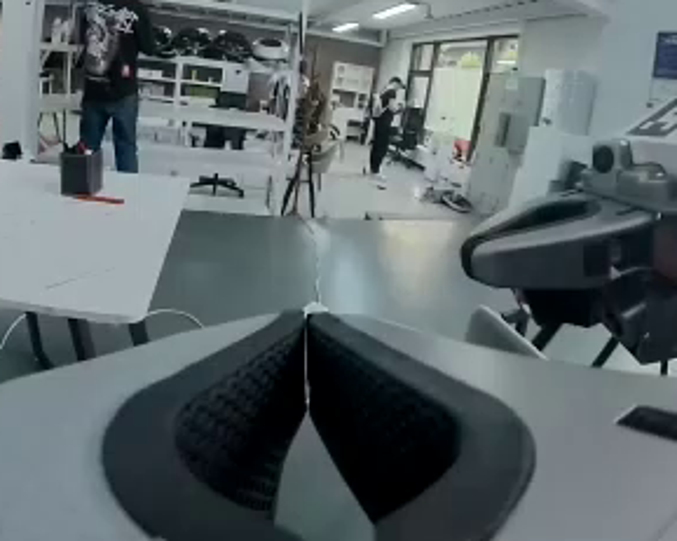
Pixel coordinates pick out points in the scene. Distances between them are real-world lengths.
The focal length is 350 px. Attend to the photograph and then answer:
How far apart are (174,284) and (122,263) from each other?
133.4cm

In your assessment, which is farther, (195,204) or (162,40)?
(195,204)

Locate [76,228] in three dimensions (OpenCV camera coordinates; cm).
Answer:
(-56.2, -5.5, 65.6)

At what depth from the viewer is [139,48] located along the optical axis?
62.66 inches

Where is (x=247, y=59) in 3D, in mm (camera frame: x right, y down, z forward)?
(-658, -1488, 2166)

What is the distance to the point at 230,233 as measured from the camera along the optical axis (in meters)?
2.555

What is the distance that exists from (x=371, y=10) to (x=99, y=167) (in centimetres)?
482.4

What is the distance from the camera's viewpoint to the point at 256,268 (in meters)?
2.205

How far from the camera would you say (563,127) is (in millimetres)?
3396

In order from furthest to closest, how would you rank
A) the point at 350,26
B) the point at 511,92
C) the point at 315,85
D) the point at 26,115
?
the point at 350,26 → the point at 511,92 → the point at 315,85 → the point at 26,115

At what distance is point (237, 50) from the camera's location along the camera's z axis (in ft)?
7.090

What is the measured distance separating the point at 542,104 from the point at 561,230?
444.4 cm

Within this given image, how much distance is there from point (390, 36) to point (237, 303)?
16.390 ft

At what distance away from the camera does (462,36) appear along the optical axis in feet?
15.174

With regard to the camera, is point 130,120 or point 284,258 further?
point 284,258

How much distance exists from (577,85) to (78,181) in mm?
4428

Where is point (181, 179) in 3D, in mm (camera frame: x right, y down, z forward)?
(-508, -273, 1052)

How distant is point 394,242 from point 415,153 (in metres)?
3.245

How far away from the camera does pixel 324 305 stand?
79.08 inches

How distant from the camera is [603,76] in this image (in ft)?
10.089

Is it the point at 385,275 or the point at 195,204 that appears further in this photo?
the point at 195,204

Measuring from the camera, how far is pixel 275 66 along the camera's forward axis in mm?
2240

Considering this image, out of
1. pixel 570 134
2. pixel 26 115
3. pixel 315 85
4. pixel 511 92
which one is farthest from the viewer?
pixel 511 92
